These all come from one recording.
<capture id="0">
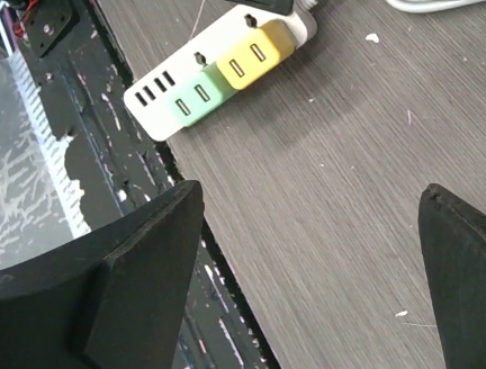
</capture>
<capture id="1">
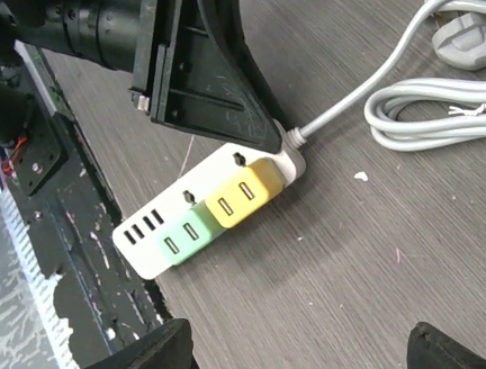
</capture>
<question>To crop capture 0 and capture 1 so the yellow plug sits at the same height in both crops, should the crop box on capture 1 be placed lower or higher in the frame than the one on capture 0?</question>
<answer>lower</answer>
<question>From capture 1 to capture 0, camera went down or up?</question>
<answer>down</answer>
